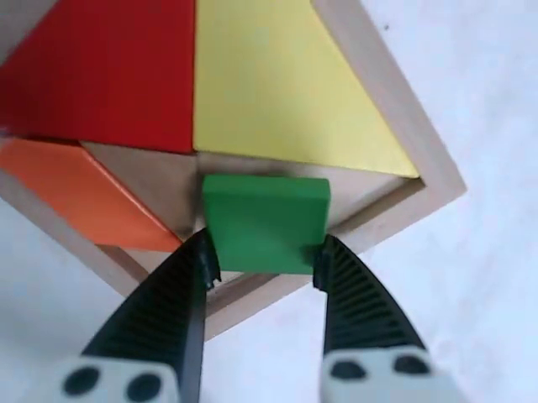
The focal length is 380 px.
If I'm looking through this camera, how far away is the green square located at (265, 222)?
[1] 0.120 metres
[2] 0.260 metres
[1] 0.120 metres

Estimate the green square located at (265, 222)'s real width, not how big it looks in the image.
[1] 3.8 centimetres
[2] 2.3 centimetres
[1] 3.8 centimetres

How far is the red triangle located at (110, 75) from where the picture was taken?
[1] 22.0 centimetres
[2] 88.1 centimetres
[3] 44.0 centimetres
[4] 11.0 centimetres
[4] 11.0 centimetres

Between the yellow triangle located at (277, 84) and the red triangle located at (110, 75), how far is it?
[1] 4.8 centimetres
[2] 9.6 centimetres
[1] 4.8 centimetres

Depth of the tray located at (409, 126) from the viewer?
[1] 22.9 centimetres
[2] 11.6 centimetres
[2] 11.6 centimetres

